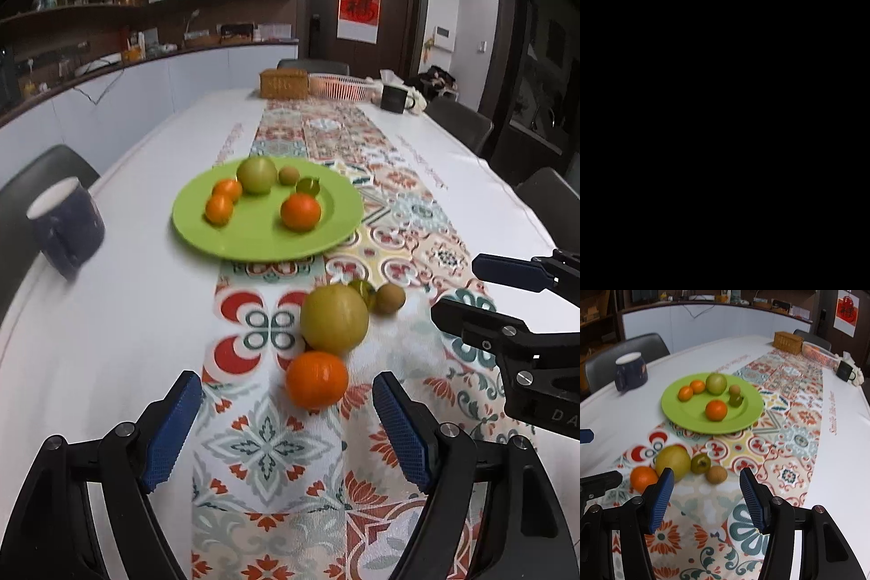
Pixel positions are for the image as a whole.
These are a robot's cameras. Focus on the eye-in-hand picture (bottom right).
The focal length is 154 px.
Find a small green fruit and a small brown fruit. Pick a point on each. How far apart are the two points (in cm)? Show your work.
Small green fruit: pixel (701, 463), depth ≈ 20.7 cm
Small brown fruit: pixel (717, 475), depth ≈ 19.8 cm
Difference across the image ≈ 2.6 cm
Depth difference = 20.7 − 19.8 = 0.9 cm
Distance = √(difference across the image² + depth difference²) = √(2.6² + 0.9²) = 2.8 cm
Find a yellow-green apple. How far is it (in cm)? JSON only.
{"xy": [673, 461], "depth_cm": 18.8}
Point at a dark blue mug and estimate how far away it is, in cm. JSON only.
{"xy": [631, 370], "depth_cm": 34.3}
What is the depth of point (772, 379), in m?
0.435
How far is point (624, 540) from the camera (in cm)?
4.6
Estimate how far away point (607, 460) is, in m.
0.228
